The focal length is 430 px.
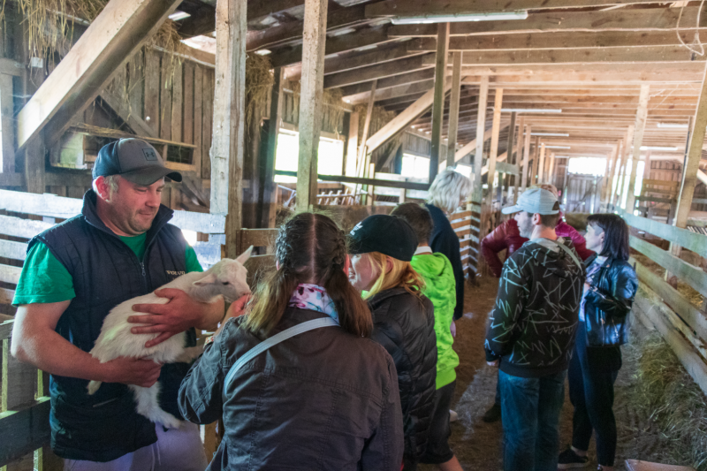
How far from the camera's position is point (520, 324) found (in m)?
2.45

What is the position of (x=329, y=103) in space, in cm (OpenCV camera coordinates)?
(-53, -287, 941)

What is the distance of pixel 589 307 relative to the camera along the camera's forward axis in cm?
293

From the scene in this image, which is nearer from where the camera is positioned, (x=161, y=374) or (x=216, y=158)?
(x=161, y=374)

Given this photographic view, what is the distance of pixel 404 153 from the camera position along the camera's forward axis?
46.5ft

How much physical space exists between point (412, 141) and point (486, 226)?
6.14m

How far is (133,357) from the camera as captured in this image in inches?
67.7

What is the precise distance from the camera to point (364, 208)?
630 cm

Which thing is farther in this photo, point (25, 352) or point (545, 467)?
point (545, 467)

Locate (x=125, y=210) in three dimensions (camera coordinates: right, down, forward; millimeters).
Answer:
(-946, -102, 1788)

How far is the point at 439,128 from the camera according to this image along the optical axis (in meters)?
6.20

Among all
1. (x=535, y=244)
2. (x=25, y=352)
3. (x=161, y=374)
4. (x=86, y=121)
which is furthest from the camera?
(x=86, y=121)

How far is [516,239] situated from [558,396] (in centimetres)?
191

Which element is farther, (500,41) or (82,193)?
(500,41)

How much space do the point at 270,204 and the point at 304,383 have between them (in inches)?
260

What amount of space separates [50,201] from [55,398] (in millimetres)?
1960

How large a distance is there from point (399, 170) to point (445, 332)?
39.4 feet

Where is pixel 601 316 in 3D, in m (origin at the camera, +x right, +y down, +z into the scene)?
(1.62, 0.53, 2.83)

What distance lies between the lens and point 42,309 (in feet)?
5.11

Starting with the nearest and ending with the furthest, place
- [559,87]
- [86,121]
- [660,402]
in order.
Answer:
1. [660,402]
2. [86,121]
3. [559,87]

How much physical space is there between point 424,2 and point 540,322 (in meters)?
4.51

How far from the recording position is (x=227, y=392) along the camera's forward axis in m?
1.22

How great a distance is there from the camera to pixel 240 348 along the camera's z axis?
48.4 inches
